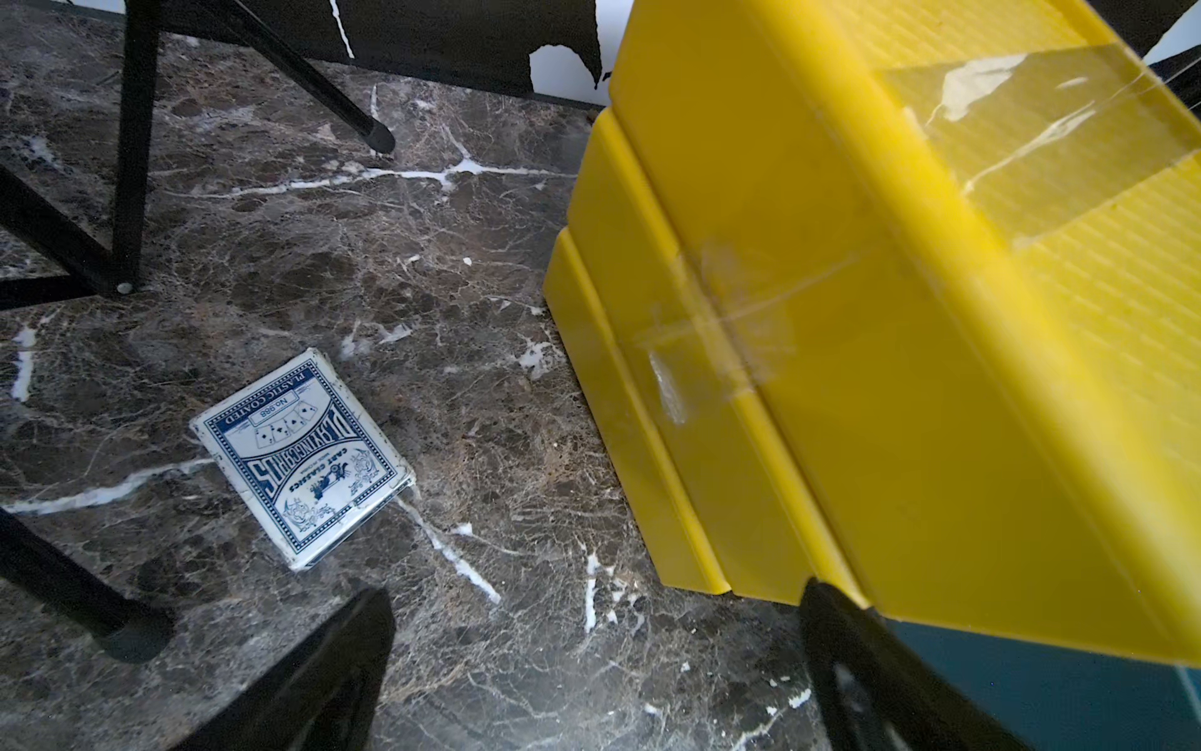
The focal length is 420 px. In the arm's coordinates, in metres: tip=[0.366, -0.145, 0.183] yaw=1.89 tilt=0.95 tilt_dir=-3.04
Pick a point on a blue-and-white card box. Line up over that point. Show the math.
Blue-and-white card box: at (301, 458)
Where the gripper would land: (507, 591)
Error right in the picture ≈ -0.113 m
Error up in the picture ≈ 0.059 m
Picture right, in the arm's axes = (cos(yaw), sin(yaw)) = (cos(1.89), sin(1.89)) = (-0.314, 0.949)
Picture up, in the arm's axes = (-sin(yaw), cos(yaw)) = (-0.949, -0.314)
Move = error right × picture right + error up × picture up = -0.113 × (-0.314, 0.949) + 0.059 × (-0.949, -0.314) = (-0.021, -0.126) m
New position = tip + move = (0.366, -0.145) + (-0.021, -0.126) = (0.345, -0.271) m
Length of the move = √((-0.021)² + (-0.126)²) = 0.128 m
Lined up before moving (within 0.02 m)? 0.128 ≥ 0.02, so no
